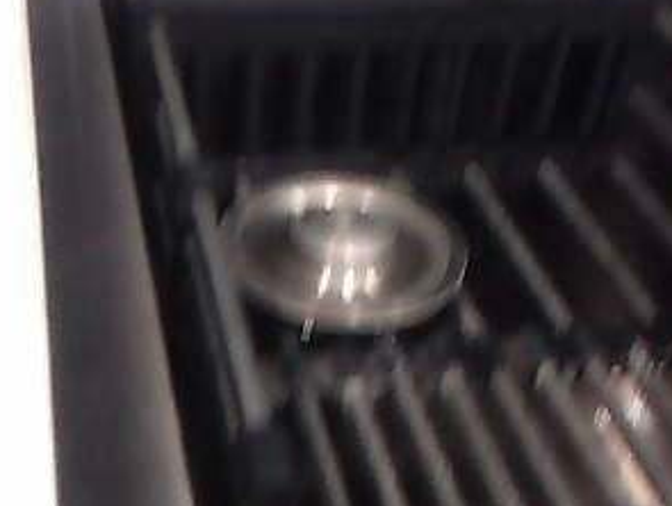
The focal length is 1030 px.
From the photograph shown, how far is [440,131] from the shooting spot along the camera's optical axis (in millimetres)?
422

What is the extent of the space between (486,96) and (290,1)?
0.091 meters

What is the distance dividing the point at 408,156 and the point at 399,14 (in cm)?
6.1

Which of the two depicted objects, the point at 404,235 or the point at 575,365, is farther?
the point at 404,235

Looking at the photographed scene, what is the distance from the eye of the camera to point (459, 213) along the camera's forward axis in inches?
16.64

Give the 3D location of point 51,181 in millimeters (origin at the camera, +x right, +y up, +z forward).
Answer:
(-74, 19, 268)

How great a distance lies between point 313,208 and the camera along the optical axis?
36.5cm

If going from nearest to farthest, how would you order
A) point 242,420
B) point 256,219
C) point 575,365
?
point 242,420 < point 575,365 < point 256,219

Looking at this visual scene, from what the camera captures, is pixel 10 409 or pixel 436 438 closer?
pixel 10 409

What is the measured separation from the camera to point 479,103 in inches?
16.45

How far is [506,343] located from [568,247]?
84 millimetres

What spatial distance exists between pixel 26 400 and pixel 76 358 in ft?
0.045

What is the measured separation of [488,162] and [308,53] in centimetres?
9.3

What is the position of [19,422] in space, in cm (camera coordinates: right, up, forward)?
(-6.3, -3.4, 20.1)

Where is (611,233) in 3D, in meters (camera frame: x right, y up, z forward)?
(0.111, 0.007, 0.426)

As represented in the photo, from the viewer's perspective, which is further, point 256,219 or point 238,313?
point 256,219

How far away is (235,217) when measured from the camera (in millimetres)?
365

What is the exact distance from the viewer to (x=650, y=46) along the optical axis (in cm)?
41.8

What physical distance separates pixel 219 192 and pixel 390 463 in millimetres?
151

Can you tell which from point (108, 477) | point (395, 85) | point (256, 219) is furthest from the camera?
point (395, 85)

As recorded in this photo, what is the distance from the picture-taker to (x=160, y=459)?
0.192 meters

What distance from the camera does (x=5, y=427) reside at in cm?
20.0

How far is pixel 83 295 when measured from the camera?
0.231 meters
